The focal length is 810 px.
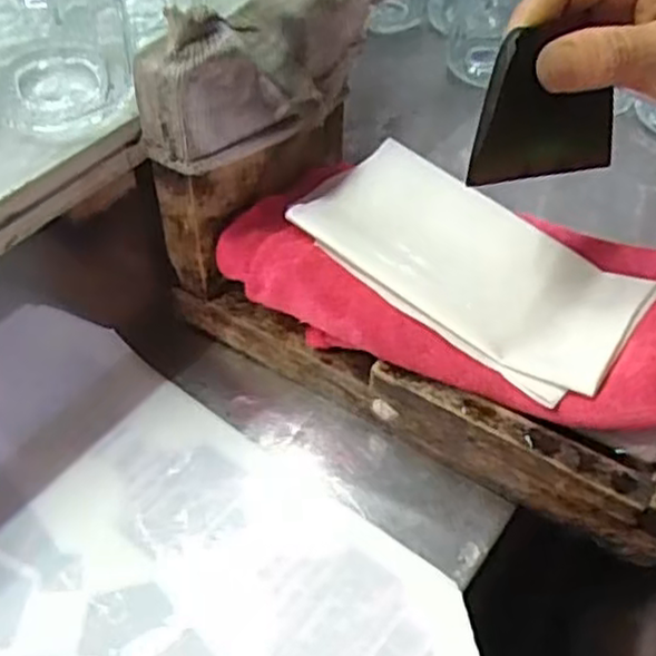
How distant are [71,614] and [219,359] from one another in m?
0.146

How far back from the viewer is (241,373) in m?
0.407

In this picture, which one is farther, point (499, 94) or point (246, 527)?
point (246, 527)

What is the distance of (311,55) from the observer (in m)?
0.374

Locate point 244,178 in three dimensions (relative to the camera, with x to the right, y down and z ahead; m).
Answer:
(-0.039, -0.070, 0.374)

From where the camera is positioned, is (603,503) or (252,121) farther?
(252,121)

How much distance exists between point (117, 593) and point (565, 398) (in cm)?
19.1

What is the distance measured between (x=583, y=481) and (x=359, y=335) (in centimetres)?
10.6

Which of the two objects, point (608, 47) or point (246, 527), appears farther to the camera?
point (246, 527)

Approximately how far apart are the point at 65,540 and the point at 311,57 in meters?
0.240

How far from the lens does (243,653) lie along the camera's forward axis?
0.301 metres

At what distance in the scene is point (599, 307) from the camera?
0.355 meters

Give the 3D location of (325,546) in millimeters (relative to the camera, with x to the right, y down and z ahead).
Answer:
(-1, 88, 327)

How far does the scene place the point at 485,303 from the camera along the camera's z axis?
1.166 ft

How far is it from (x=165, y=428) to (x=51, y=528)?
0.064 m

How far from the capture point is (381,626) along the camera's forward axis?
30.6 cm

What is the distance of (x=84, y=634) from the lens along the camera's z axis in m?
0.303

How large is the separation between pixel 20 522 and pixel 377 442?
0.516 ft

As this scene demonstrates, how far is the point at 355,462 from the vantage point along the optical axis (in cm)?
35.8

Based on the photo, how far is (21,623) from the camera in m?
0.305

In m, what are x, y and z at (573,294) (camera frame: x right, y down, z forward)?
(0.110, -0.015, 0.365)
